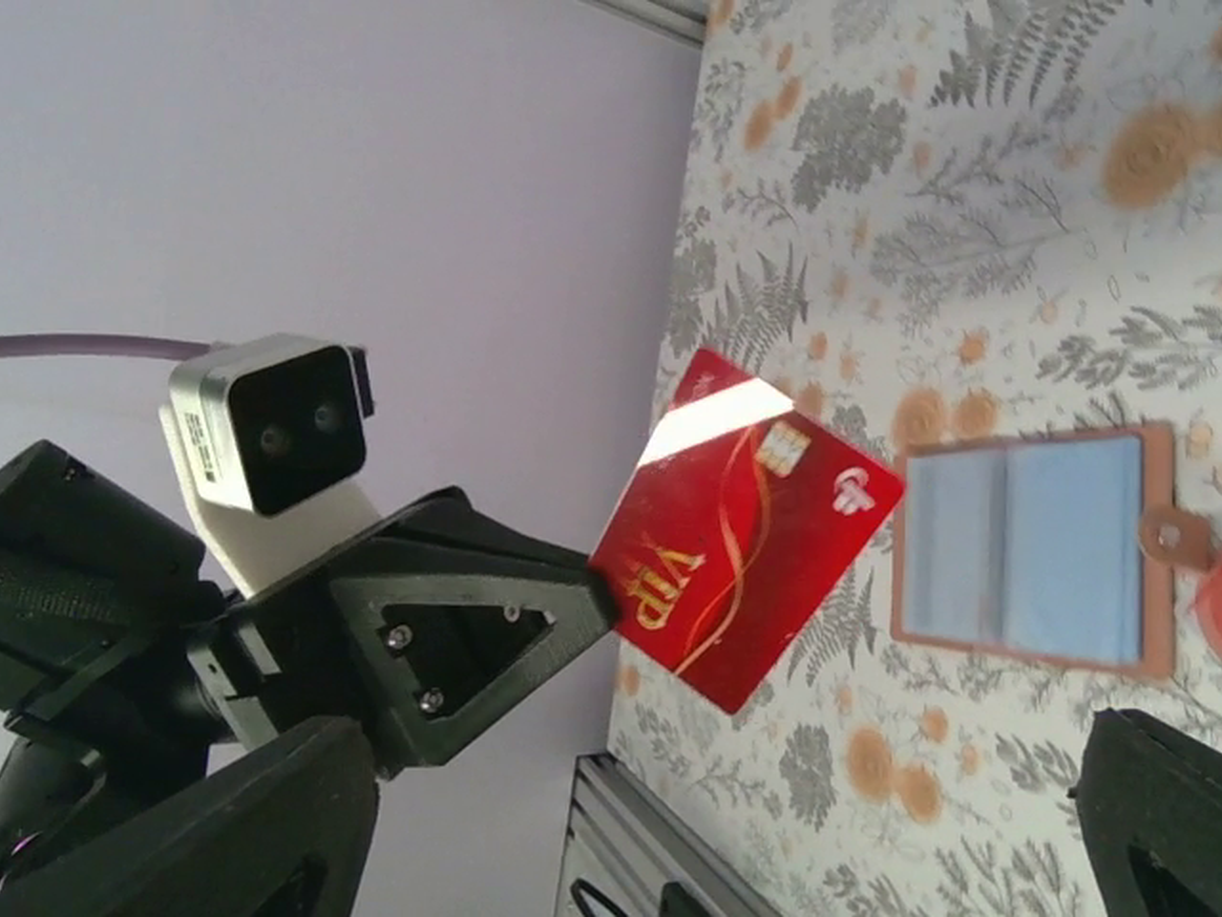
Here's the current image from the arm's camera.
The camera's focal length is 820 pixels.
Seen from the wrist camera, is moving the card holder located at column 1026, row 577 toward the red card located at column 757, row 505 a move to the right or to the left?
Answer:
left
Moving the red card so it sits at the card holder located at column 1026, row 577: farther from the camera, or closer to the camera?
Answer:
farther
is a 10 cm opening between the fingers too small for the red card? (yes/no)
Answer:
no
